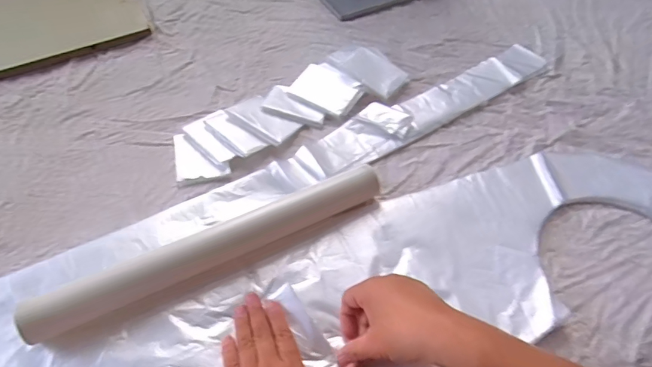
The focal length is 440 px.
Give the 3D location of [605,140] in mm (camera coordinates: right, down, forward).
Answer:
(355, -54, 565)

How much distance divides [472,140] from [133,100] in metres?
0.457

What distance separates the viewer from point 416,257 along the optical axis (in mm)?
456

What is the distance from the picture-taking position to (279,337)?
1.300 ft

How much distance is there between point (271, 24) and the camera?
717 mm

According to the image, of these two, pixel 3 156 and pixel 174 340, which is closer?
pixel 174 340

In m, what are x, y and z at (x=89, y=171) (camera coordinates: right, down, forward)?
(-0.283, -0.014, 0.524)

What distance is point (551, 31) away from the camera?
27.62 inches

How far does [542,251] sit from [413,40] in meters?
0.385

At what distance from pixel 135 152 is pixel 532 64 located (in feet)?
1.845

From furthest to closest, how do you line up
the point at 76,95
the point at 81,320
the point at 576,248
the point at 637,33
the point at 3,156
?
the point at 637,33, the point at 76,95, the point at 3,156, the point at 576,248, the point at 81,320

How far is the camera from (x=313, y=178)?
511 millimetres

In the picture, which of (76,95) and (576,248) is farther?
(76,95)

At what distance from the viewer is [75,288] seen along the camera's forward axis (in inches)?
15.62

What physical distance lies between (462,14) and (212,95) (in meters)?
0.436

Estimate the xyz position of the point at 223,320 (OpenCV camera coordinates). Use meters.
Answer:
(-0.097, 0.129, 0.416)

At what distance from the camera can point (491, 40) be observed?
0.690 metres

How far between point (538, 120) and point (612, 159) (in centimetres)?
9.8

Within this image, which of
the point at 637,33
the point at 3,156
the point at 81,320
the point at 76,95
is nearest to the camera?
the point at 81,320

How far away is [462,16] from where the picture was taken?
734 millimetres

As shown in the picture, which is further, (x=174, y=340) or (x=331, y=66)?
(x=331, y=66)

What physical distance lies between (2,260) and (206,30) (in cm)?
43.1

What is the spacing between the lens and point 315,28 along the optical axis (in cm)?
71.7
